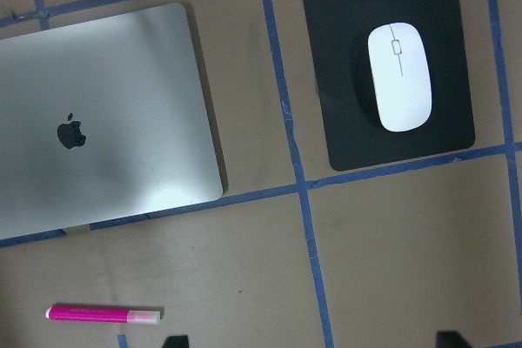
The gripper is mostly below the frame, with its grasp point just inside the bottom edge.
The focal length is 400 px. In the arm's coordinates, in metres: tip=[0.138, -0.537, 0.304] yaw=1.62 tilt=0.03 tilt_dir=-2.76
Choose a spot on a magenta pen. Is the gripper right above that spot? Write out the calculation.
Magenta pen: pixel (64, 313)
Where the gripper would land: (294, 225)
Offset right in the picture ≈ -0.274 m
Offset up in the picture ≈ -0.100 m
Picture right, in the arm's axes = (cos(yaw), sin(yaw)) = (cos(1.62), sin(1.62)) = (-0.049, 0.999)
Picture up, in the arm's axes = (-sin(yaw), cos(yaw)) = (-0.999, -0.049)
Move = offset right * picture right + offset up * picture up = -0.274 * (-0.049, 0.999) + (-0.100) * (-0.999, -0.049) = (0.113, -0.269) m
Target = tip + move = (0.138, -0.537) + (0.113, -0.269) = (0.251, -0.806) m
Length of the move = sqrt(0.113^2 + (-0.269)^2) = 0.292 m
Lined up (within 0.02 m)? 0.292 >= 0.02, so no
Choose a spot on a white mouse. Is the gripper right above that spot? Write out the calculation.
White mouse: pixel (395, 44)
Where the gripper would land: (294, 225)
Offset right in the picture ≈ 0.107 m
Offset up in the picture ≈ 0.190 m
Picture right, in the arm's axes = (cos(yaw), sin(yaw)) = (cos(1.62), sin(1.62)) = (-0.049, 0.999)
Picture up, in the arm's axes = (-sin(yaw), cos(yaw)) = (-0.999, -0.049)
Move = offset right * picture right + offset up * picture up = 0.107 * (-0.049, 0.999) + 0.190 * (-0.999, -0.049) = (-0.195, 0.098) m
Target = tip + move = (0.138, -0.537) + (-0.195, 0.098) = (-0.057, -0.439) m
Length of the move = sqrt((-0.195)^2 + 0.098^2) = 0.218 m
Lined up (within 0.02 m)? 0.218 >= 0.02, so no
